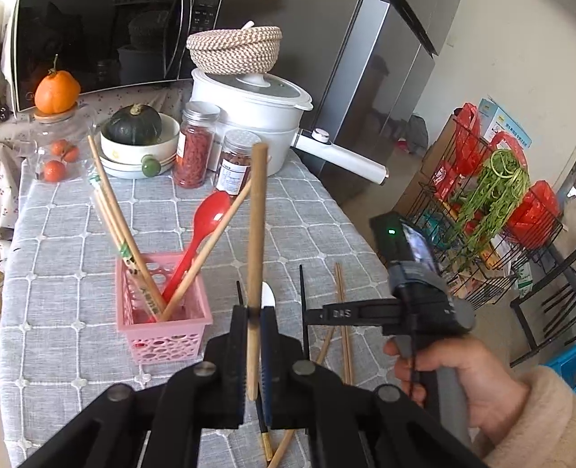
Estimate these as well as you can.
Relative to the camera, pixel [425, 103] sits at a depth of 228.9cm.
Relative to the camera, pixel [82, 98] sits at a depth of 38.7cm.
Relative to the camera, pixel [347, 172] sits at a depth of 93.9cm.
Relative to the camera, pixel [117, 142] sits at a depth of 38.2cm.
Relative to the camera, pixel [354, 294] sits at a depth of 41.4cm.
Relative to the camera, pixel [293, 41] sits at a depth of 59.3cm.
